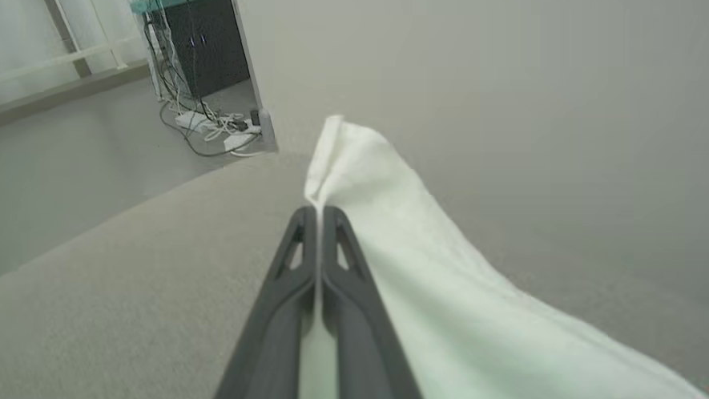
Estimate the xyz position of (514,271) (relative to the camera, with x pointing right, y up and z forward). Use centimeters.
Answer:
(12.9, -5.8, 32.9)

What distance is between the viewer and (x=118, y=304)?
0.279 meters

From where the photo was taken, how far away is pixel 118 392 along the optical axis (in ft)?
0.724

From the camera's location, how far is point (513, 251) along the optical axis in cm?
34.9

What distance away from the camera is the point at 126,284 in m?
0.299

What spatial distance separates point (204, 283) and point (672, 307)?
344mm

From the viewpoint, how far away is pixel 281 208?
1.241 feet

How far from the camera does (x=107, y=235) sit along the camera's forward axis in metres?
0.357

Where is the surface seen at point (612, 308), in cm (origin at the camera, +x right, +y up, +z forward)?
(18.4, -7.8, 29.1)

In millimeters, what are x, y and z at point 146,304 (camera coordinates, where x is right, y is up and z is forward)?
(-154, -78, 279)

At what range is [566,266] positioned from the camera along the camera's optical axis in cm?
33.3

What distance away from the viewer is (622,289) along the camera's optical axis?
1.013 feet

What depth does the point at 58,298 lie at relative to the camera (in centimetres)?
28.9
